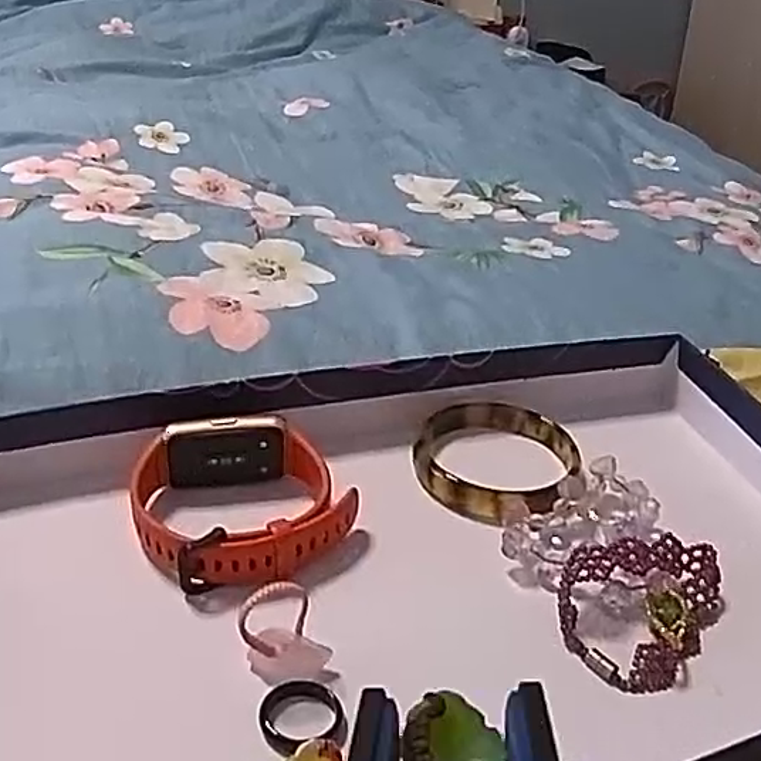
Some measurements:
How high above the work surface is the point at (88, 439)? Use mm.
18
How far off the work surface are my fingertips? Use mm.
85
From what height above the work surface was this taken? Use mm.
193
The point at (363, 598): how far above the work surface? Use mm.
0
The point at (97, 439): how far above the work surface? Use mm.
17
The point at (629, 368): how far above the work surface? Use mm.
16
